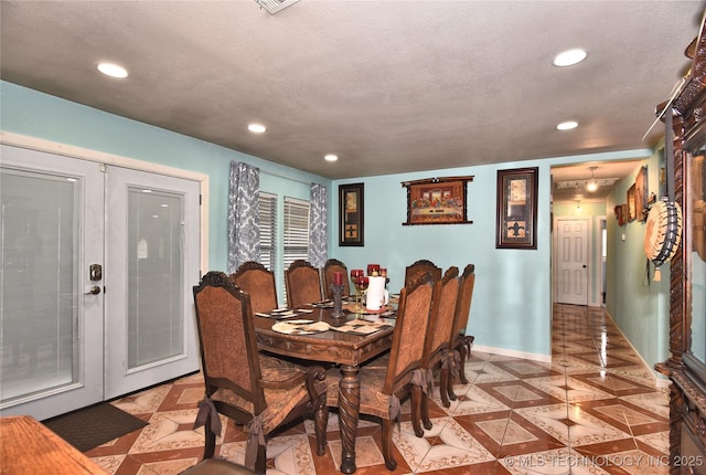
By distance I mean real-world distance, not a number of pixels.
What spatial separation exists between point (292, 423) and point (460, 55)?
2657 mm

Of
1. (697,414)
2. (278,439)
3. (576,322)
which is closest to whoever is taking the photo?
(697,414)

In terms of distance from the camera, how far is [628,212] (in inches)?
195

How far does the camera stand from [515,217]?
4508 millimetres

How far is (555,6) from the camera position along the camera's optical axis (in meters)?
1.58

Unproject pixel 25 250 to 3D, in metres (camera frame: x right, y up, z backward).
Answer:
(-2.29, -0.09, -2.58)

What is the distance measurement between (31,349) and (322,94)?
2.74 m

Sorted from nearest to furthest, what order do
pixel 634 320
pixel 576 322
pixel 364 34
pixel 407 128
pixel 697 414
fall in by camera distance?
pixel 697 414 → pixel 364 34 → pixel 407 128 → pixel 634 320 → pixel 576 322

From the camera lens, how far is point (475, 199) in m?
4.77

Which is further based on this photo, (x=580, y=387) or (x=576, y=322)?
(x=576, y=322)

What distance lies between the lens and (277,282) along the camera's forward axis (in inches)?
190

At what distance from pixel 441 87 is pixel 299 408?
7.06ft

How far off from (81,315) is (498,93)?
3487 mm

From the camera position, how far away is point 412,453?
231 centimetres

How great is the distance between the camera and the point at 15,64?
2170 mm

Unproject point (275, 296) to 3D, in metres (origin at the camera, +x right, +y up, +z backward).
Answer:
(-0.72, -0.55, -3.41)

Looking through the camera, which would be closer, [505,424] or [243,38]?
[243,38]

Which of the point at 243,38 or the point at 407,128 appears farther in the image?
the point at 407,128

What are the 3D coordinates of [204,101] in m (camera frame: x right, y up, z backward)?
(-1.09, 1.00, -2.69)

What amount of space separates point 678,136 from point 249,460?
2.32m

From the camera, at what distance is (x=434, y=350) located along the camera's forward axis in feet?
8.66

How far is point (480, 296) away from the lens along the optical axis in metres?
4.74

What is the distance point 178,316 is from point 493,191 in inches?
153
